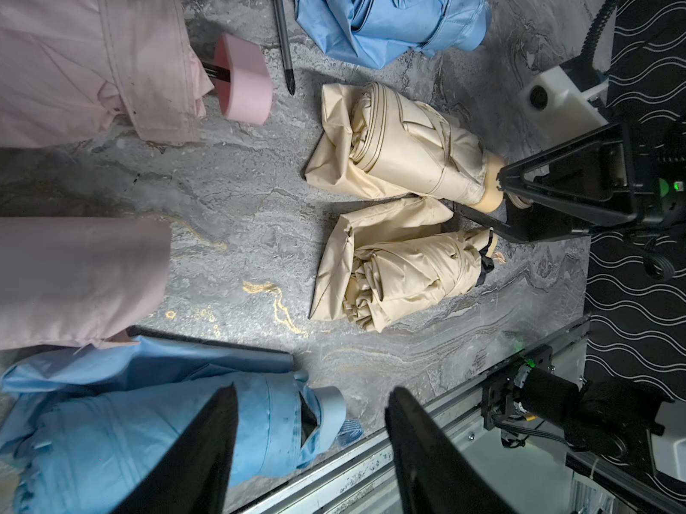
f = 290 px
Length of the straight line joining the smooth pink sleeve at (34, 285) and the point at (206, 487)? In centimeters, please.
10.2 cm.
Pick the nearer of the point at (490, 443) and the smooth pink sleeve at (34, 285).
The smooth pink sleeve at (34, 285).
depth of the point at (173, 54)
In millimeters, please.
111 mm.
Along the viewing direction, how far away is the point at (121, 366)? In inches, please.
6.0 in.
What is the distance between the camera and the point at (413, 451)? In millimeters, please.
81 mm.
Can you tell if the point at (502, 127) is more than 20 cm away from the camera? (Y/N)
Y.
